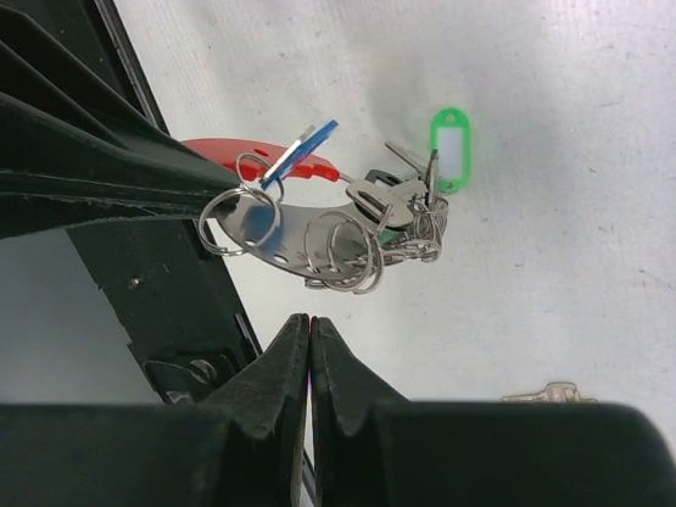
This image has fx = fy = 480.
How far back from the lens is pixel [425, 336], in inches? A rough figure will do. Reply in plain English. That's 14 in.
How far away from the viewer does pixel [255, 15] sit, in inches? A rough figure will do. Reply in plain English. Estimated at 11 in.
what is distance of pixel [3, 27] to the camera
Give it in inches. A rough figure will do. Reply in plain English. Around 5 in.
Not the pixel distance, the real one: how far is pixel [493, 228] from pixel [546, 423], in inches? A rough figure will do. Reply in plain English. Somewhere around 11 in.
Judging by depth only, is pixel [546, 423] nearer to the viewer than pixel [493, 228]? yes
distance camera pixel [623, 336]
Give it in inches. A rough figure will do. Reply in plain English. Depth: 12 in.
